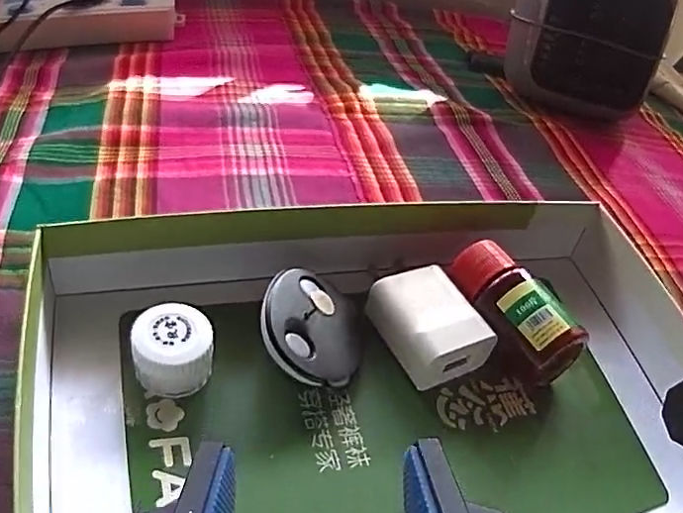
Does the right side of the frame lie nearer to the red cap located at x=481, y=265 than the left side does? Yes
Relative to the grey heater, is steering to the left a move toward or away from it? Away from
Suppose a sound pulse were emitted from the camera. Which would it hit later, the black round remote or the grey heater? The grey heater
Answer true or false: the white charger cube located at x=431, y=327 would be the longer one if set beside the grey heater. False
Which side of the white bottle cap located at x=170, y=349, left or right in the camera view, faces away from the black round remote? Left
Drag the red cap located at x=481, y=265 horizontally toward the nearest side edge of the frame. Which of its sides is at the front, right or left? Right
